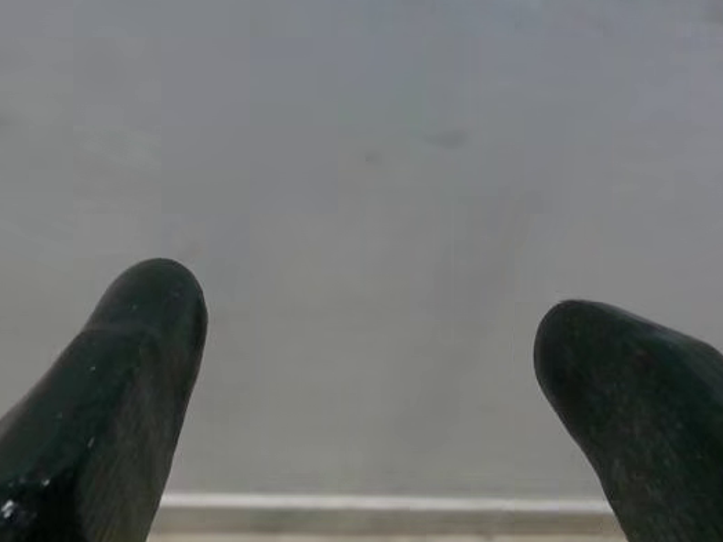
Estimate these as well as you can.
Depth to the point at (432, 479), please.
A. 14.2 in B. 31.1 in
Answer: B
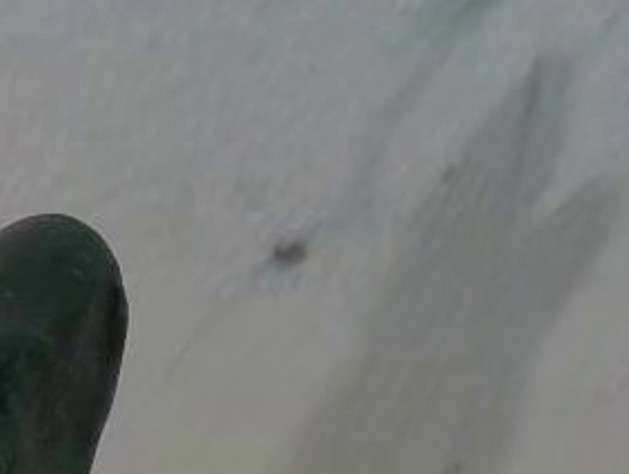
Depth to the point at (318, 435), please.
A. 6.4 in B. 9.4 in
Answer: B
